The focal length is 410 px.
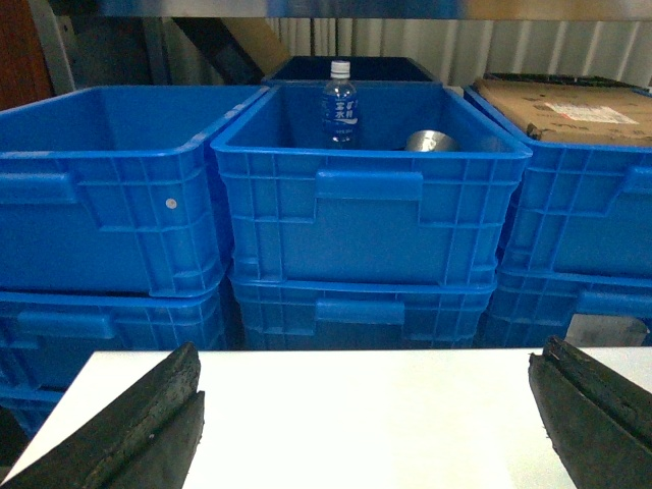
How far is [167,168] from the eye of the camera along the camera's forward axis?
36.8 centimetres

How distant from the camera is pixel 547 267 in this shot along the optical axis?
1.606 feet

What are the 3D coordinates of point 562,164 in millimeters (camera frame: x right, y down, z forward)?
(237, -95, 426)

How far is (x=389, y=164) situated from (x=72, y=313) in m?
0.38

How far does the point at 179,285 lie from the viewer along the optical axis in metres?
0.44

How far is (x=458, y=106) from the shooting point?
24.65 inches

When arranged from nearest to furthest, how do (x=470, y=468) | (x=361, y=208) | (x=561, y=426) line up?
(x=561, y=426), (x=470, y=468), (x=361, y=208)

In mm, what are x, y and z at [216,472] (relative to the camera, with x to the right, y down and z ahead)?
(-96, 177, 334)

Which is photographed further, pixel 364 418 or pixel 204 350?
pixel 204 350

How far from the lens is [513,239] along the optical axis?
481mm

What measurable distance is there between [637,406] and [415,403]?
13.36 inches

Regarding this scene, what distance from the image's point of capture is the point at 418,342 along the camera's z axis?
1.674 feet

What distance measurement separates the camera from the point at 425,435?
36.4 centimetres

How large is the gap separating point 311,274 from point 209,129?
18.9cm

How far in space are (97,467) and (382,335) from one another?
455 mm

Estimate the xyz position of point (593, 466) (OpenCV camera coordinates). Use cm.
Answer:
(5.2, 4.2, 8.2)

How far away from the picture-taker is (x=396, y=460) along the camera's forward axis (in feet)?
1.13

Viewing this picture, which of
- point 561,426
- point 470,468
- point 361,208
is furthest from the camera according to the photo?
point 361,208

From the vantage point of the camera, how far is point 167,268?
0.42m

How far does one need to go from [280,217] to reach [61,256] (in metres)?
0.23

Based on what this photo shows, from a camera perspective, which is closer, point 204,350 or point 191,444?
point 191,444

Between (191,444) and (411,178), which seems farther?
(411,178)

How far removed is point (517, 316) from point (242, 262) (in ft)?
1.15
